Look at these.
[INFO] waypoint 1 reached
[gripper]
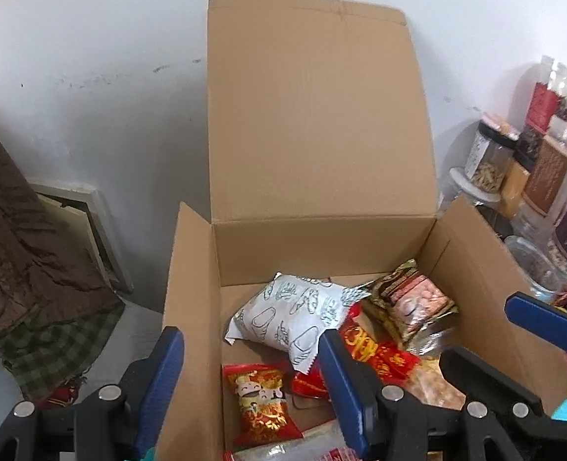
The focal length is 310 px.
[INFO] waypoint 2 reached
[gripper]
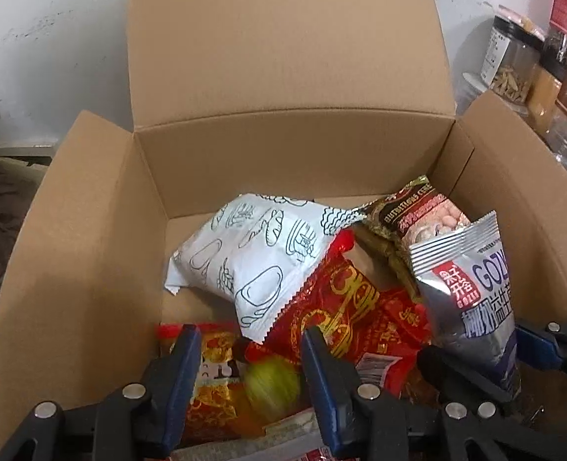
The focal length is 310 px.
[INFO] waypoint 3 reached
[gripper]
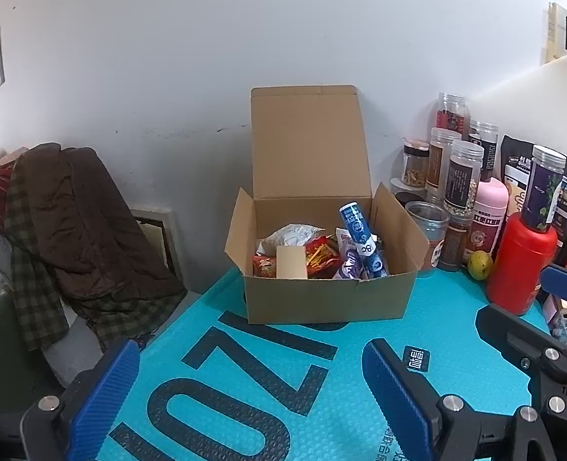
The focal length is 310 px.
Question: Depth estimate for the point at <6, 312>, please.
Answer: 23.4 inches.

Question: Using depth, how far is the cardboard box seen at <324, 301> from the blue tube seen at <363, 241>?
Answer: 4.0 inches.

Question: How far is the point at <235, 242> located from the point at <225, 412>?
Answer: 8.4 inches.

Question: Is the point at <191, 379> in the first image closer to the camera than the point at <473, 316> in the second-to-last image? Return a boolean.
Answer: False

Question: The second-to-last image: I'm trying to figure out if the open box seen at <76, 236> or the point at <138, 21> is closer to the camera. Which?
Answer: The open box seen at <76, 236>.

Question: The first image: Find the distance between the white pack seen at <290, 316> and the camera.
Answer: 8.7 inches.

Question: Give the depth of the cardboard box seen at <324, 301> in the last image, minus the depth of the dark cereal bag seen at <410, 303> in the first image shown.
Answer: 5.0 inches.

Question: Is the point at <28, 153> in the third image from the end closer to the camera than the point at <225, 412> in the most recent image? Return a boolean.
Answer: False

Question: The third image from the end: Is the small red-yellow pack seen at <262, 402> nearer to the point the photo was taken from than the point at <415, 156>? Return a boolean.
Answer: True

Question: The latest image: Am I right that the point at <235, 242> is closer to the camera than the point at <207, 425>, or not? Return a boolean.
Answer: False

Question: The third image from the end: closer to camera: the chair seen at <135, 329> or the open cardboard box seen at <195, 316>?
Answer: The open cardboard box.

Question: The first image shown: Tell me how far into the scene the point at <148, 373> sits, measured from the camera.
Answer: 3.1 inches.

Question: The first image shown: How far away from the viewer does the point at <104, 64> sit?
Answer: 15.8 inches.

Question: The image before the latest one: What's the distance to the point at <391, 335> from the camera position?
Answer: 5.9 inches.

